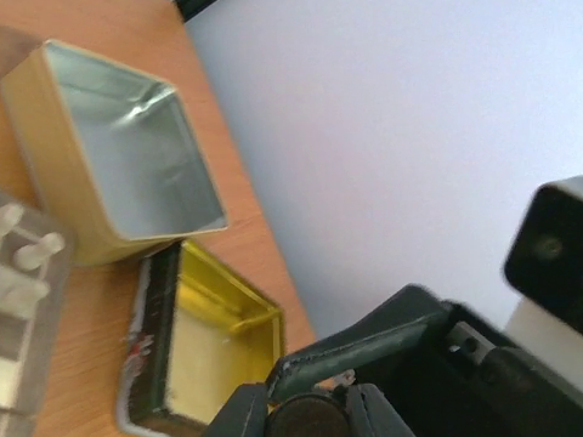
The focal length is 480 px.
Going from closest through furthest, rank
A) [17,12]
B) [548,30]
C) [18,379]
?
[18,379]
[17,12]
[548,30]

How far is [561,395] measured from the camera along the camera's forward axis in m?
0.14

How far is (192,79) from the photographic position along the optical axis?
2.403 ft

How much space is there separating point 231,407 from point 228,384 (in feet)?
1.45

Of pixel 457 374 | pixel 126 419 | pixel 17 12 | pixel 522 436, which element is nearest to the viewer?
pixel 522 436

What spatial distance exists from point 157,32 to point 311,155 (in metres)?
0.29

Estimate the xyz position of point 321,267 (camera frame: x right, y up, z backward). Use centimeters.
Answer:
(5.0, -8.2, -78.7)

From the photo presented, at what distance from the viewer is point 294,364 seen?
0.442ft

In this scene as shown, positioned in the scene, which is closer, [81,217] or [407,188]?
[81,217]

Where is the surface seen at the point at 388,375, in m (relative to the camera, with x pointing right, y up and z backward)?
(0.037, -0.060, -0.179)

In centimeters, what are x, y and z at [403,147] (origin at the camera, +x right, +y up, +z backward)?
(17.3, 10.9, -73.3)

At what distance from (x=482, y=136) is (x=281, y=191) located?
32.7 centimetres

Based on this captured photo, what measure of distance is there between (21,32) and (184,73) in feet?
0.92

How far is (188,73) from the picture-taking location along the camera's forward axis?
2.388 feet

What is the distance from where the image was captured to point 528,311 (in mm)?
174

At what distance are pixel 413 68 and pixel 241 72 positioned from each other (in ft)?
0.95

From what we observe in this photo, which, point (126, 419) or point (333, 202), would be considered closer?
point (126, 419)

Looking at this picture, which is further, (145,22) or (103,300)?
(145,22)

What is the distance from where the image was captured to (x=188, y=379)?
0.45 meters

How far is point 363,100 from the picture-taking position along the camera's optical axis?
752 mm

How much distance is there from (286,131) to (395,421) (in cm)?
75.1

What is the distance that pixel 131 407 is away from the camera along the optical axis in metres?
0.36

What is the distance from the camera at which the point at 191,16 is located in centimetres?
84.9
